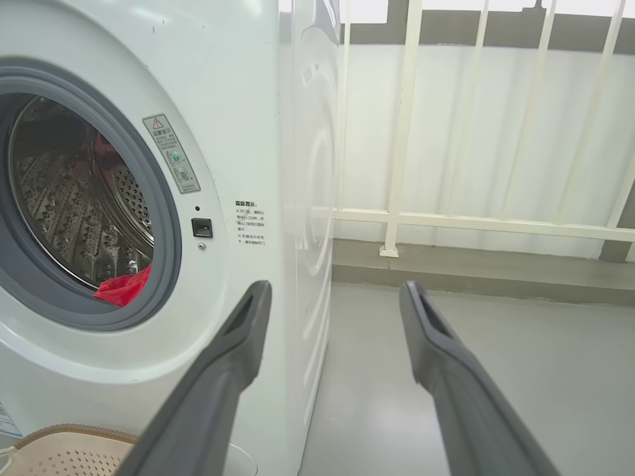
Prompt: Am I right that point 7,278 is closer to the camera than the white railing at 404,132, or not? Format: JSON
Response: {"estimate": true}

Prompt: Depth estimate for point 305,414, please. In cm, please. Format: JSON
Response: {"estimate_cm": 56.2}

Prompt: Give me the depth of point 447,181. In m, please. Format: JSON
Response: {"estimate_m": 1.160}

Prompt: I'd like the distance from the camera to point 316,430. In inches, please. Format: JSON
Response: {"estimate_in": 24.7}

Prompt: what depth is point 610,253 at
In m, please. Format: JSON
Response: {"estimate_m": 1.192}

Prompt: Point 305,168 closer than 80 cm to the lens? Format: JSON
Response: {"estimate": true}

